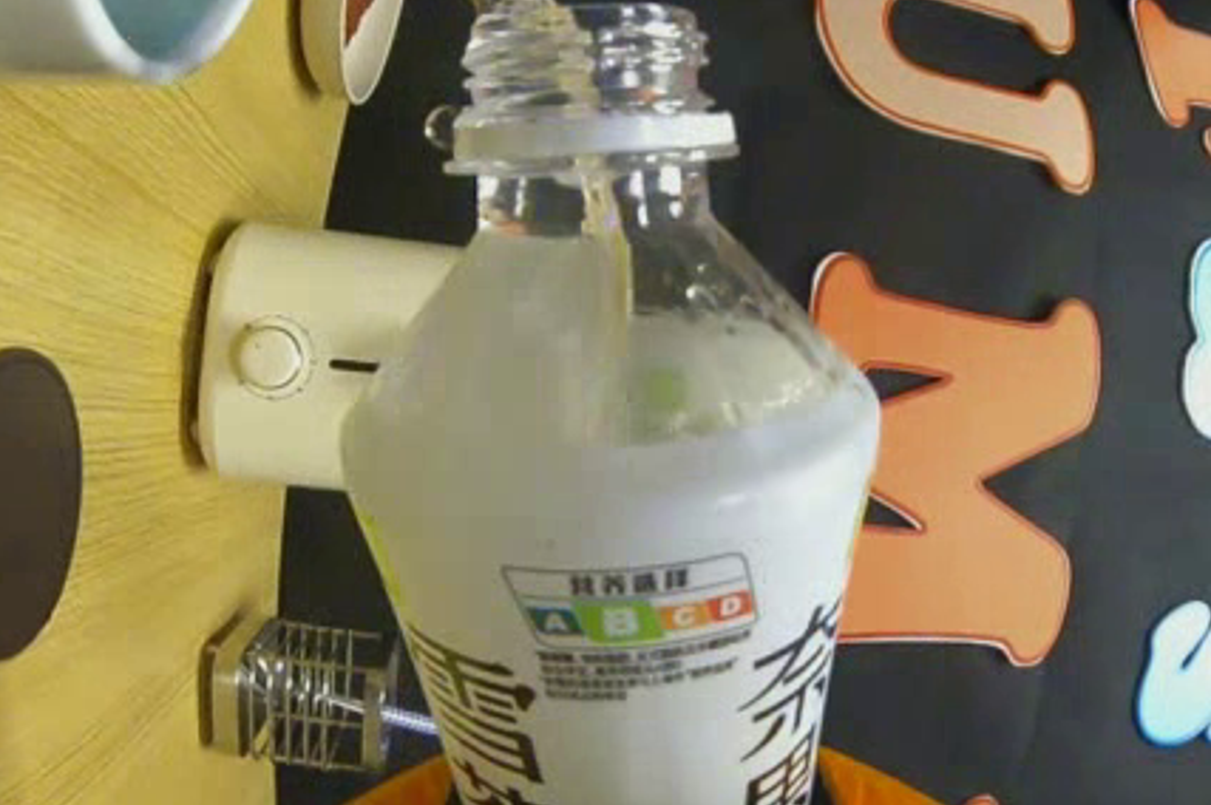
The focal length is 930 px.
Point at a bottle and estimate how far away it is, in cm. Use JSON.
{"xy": [608, 443], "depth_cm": 8.0}
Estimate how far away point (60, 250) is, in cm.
20.7
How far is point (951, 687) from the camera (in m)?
0.704
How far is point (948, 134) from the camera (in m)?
0.750
